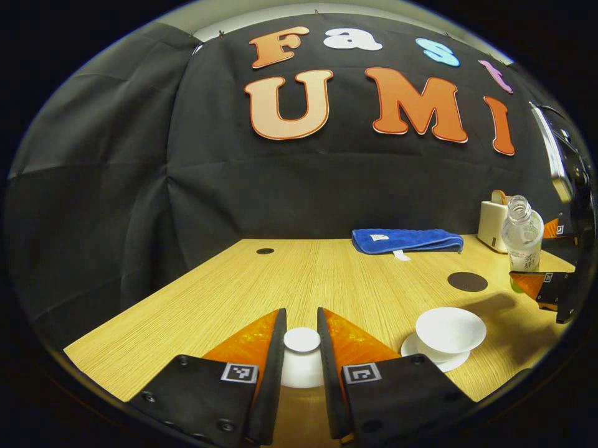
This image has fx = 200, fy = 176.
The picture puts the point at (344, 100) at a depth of 0.53m.
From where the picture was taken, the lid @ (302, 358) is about 0.09m away.
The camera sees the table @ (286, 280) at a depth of 0.41m.
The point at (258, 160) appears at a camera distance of 0.64m.
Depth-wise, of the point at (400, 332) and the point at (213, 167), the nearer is the point at (400, 332).
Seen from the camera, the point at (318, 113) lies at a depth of 0.56m.
